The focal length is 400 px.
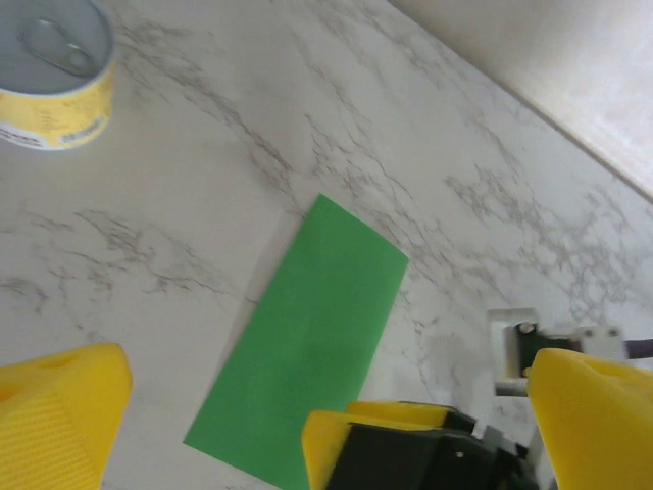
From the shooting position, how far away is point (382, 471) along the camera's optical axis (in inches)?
6.23

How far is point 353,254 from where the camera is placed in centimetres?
32.3

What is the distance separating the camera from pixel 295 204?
0.308 m

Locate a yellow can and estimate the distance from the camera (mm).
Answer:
(46, 71), 190 mm

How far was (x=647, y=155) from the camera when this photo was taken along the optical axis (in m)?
0.540

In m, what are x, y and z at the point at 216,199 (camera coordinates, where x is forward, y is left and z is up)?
(0.279, 0.076, 0.031)

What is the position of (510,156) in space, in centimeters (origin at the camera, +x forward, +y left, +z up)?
(45.6, -21.3, 9.9)

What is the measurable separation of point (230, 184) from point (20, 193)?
4.82 inches

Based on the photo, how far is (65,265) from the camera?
22.7 centimetres

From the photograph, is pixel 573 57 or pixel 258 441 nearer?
pixel 258 441

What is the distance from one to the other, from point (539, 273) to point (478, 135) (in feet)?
0.541

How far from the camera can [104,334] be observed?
0.749 ft

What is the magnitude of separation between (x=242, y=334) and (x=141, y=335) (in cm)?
6.2

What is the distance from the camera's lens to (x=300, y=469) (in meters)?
0.263

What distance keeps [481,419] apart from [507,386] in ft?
0.633

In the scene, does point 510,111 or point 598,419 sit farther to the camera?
point 510,111

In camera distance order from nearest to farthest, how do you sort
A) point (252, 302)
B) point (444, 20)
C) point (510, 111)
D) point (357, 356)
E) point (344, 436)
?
point (344, 436), point (252, 302), point (357, 356), point (444, 20), point (510, 111)

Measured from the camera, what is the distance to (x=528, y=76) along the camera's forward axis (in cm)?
47.0
